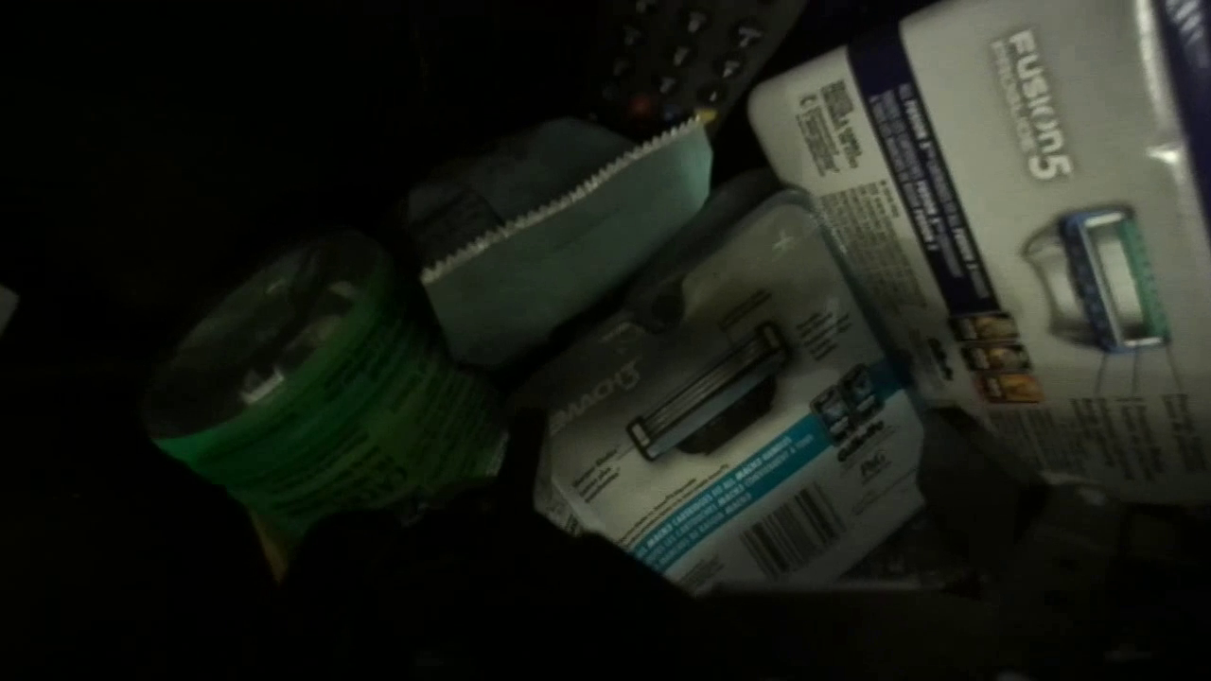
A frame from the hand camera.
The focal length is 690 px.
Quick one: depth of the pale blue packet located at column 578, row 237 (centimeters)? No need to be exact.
Roughly 17 centimeters.
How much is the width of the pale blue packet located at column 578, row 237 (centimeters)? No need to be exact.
Roughly 5 centimeters.
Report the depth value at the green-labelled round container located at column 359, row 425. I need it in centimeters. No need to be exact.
Roughly 15 centimeters.
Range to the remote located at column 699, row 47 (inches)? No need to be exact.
Roughly 7 inches.
